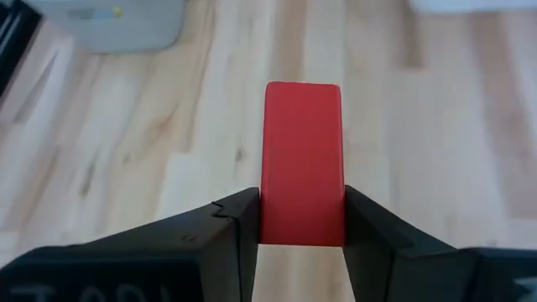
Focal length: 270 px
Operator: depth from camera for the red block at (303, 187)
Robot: Approximately 10.1 centimeters
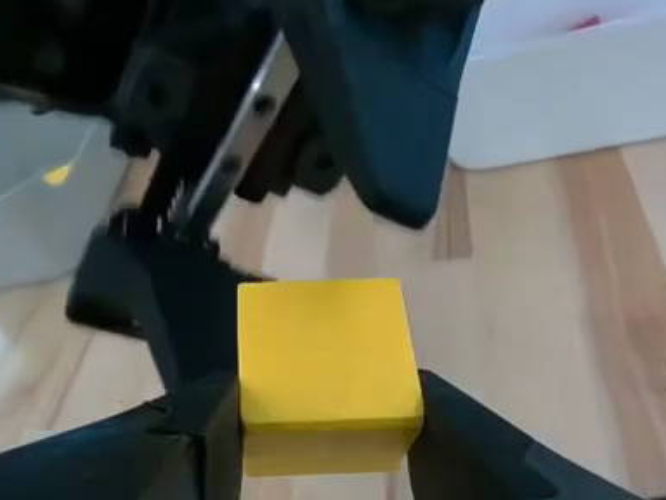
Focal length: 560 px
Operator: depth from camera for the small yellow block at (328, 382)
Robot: Approximately 9.6 centimeters
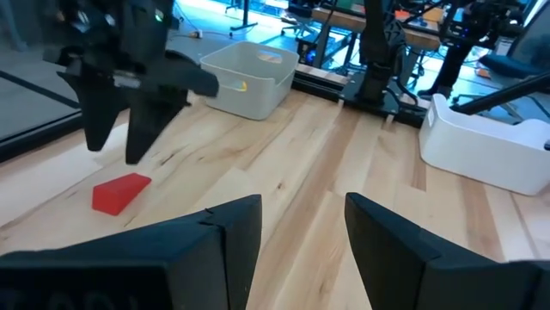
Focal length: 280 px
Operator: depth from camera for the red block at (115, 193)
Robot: Approximately 29.5 centimeters
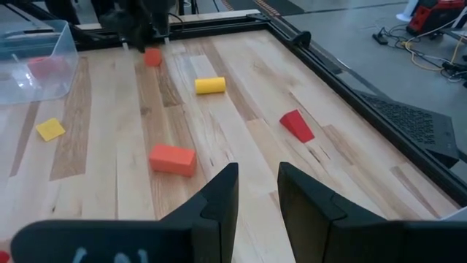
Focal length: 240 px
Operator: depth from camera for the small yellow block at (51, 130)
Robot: Approximately 39.0 centimeters
